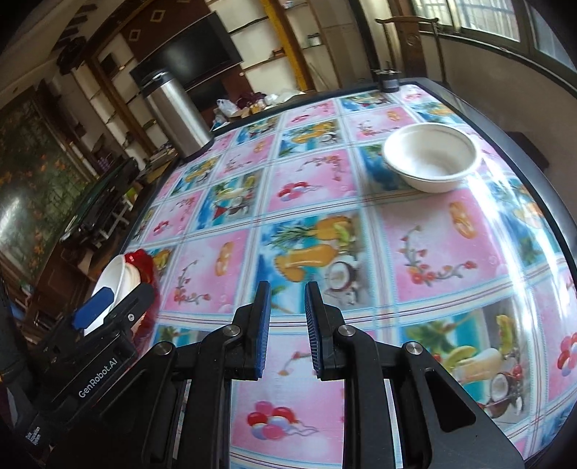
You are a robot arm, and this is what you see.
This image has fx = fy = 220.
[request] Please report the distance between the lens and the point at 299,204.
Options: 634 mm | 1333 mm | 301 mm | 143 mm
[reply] 301 mm
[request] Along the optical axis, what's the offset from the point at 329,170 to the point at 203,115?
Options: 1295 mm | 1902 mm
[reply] 1902 mm
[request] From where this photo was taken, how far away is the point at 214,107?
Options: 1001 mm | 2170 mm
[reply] 2170 mm
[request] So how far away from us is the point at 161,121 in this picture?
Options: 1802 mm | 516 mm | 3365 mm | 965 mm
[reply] 516 mm
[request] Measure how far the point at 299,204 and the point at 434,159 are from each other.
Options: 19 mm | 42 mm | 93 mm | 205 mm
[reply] 205 mm
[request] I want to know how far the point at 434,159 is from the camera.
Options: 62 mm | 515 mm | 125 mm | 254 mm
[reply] 254 mm
